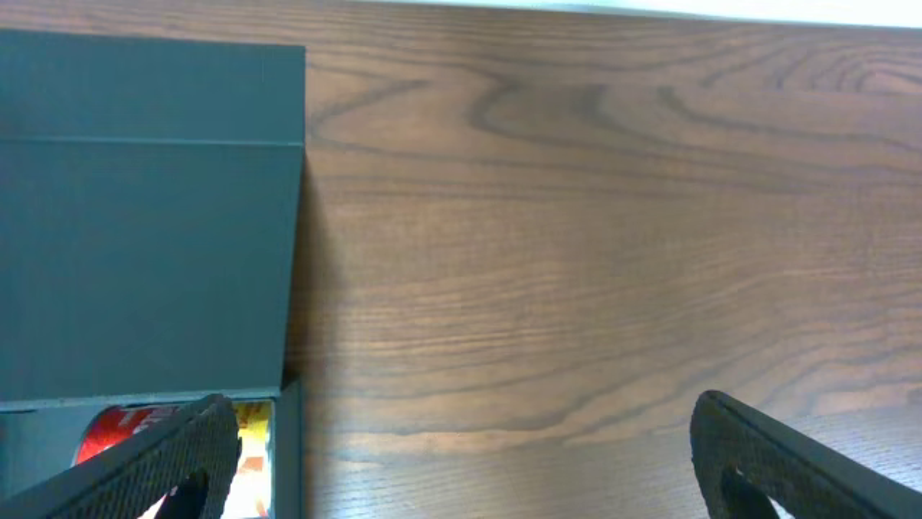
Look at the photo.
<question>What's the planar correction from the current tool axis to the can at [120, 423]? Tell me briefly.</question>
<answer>You'd move 0.189 metres left and 0.121 metres down.</answer>
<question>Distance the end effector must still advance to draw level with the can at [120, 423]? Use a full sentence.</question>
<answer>Counting only the direction the gripper points, the can at [120, 423] is ahead of the jaw tips by 0.124 metres.</answer>
